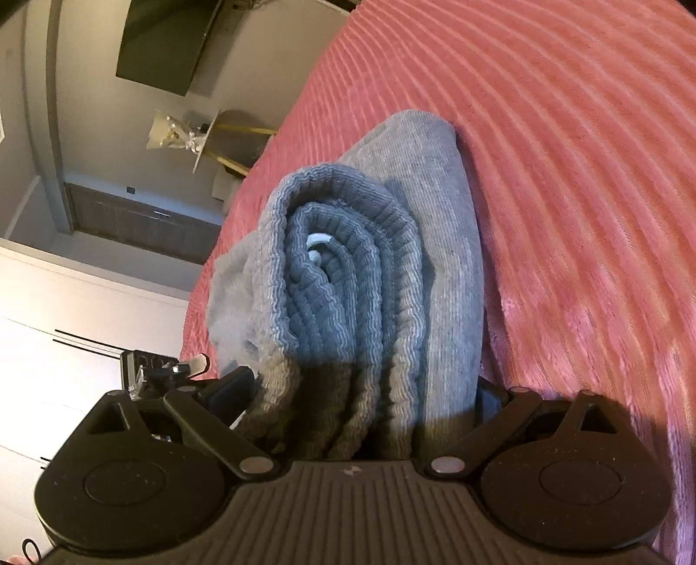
> Find how much deeper the point at [298, 86] is than the point at [375, 158] in this image.
1: 154 cm
2: 72 cm
1
> From where this photo was taken, how far away is the point at [95, 321]?
1: 376 cm
2: 172 cm
2
> Give the depth of the point at [491, 343] relative to the camera.
1: 33 cm
2: 21 cm
3: 13 cm
4: 53 cm
3
